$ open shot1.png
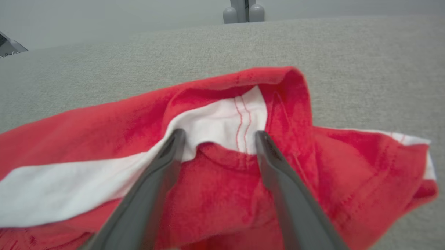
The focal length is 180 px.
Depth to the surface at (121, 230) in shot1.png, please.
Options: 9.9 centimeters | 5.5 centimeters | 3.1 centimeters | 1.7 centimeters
5.5 centimeters
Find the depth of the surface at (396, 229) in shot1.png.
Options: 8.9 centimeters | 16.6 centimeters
8.9 centimeters
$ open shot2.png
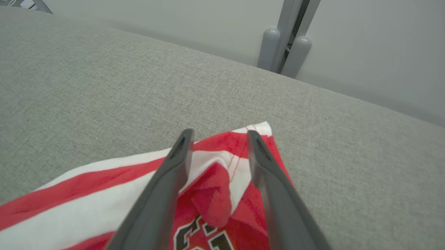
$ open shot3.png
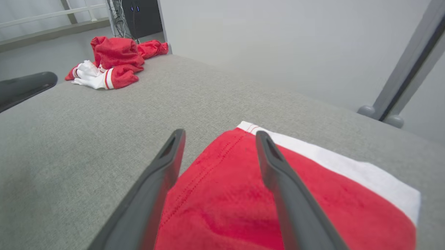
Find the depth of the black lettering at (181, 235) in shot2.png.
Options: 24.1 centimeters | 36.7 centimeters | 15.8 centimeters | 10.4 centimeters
10.4 centimeters
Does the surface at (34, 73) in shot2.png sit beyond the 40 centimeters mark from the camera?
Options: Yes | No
No
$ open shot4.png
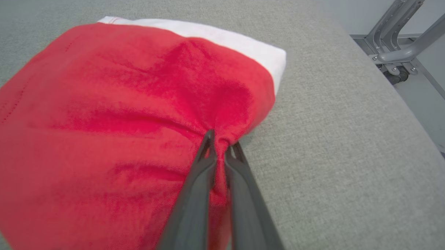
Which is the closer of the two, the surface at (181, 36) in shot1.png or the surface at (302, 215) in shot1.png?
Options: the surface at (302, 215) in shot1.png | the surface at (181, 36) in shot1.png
the surface at (302, 215) in shot1.png
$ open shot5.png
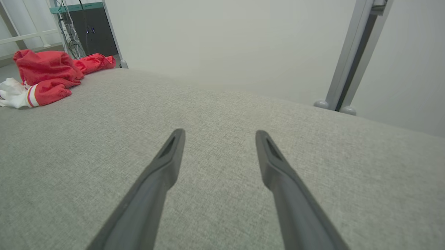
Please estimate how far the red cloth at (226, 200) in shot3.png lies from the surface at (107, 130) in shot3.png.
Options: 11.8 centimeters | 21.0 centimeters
21.0 centimeters
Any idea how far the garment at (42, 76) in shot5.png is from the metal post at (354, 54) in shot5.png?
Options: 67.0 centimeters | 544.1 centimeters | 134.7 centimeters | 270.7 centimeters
67.0 centimeters
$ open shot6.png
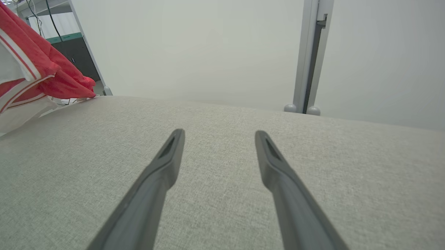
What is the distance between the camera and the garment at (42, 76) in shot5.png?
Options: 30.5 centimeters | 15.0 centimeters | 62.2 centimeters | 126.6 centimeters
30.5 centimeters
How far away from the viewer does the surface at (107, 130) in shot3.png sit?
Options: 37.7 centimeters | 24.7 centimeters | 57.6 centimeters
24.7 centimeters
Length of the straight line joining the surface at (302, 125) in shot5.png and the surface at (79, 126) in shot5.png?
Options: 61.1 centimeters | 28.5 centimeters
28.5 centimeters
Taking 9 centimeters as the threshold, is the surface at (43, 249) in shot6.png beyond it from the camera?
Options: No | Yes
Yes
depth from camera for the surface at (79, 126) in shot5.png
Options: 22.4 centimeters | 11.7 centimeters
22.4 centimeters
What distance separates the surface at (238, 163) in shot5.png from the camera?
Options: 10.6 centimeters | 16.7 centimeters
16.7 centimeters
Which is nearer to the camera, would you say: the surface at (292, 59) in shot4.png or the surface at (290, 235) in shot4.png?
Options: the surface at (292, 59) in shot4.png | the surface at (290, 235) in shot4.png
the surface at (290, 235) in shot4.png
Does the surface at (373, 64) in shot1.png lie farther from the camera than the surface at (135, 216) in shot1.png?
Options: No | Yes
Yes
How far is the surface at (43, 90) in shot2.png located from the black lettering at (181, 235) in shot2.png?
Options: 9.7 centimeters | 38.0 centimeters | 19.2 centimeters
19.2 centimeters
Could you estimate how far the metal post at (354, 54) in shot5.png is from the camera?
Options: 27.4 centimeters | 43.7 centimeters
43.7 centimeters
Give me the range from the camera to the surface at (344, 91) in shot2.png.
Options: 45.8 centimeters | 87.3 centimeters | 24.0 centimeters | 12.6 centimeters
45.8 centimeters
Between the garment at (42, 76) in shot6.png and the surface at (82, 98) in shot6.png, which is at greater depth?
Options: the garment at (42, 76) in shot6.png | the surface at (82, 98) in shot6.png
the surface at (82, 98) in shot6.png
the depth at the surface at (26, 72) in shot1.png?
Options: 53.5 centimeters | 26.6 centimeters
26.6 centimeters
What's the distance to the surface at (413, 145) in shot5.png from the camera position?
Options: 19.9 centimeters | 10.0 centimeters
19.9 centimeters
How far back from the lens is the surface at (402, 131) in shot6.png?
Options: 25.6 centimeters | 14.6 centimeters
25.6 centimeters
